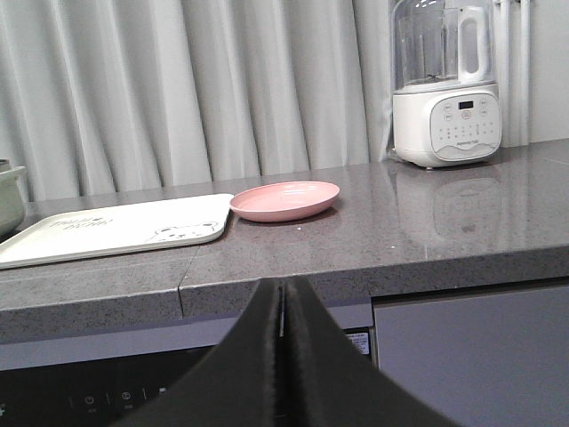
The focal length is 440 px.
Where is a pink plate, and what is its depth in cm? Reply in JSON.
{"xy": [279, 202], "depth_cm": 83.0}
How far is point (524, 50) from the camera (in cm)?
106.5
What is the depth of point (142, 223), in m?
0.80
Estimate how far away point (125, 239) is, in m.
0.72
